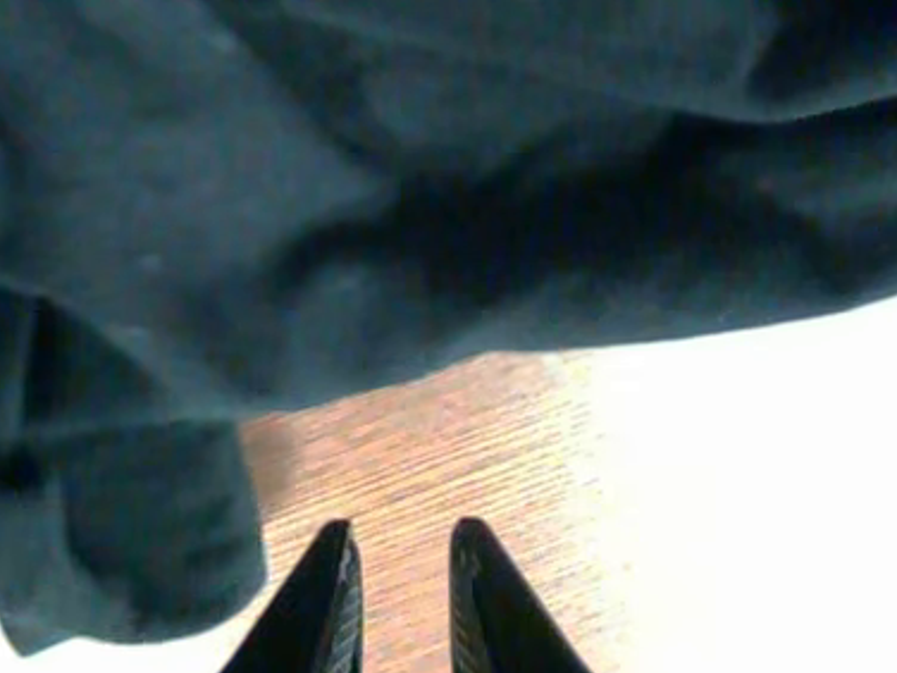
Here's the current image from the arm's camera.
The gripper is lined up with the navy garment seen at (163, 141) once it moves 1.4 inches to the left and 1.6 inches up.
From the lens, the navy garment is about 4.5 inches away.
